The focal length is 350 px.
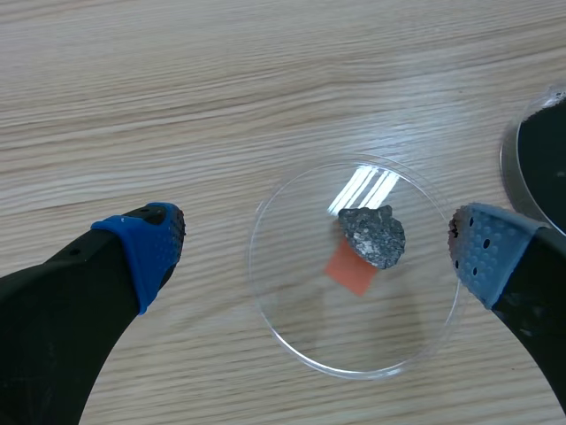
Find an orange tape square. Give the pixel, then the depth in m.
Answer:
(350, 273), 0.155 m

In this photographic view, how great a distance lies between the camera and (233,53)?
0.187 metres

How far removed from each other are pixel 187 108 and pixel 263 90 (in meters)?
0.040

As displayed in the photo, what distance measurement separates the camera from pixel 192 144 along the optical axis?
173mm

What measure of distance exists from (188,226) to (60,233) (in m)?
0.060

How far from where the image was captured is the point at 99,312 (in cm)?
8.1

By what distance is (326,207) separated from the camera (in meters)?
0.164

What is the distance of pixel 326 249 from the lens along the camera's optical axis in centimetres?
15.9

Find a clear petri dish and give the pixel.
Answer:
(265, 292)

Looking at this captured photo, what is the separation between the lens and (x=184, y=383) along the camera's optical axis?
0.144m

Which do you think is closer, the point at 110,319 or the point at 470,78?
the point at 110,319

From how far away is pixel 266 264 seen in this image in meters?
0.157

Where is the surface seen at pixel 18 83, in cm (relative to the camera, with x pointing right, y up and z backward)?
(-14.2, 7.1, -18.2)

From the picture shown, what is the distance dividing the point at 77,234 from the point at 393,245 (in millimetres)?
142

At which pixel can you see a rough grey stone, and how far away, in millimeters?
(372, 235), 140 millimeters

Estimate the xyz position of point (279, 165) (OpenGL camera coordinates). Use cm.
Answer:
(-0.3, 2.6, -17.0)

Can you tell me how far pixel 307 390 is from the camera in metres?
0.143

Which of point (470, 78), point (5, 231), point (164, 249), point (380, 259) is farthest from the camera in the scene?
point (470, 78)

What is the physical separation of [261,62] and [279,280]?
0.379 ft

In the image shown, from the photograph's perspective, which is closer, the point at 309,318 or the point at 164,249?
the point at 164,249
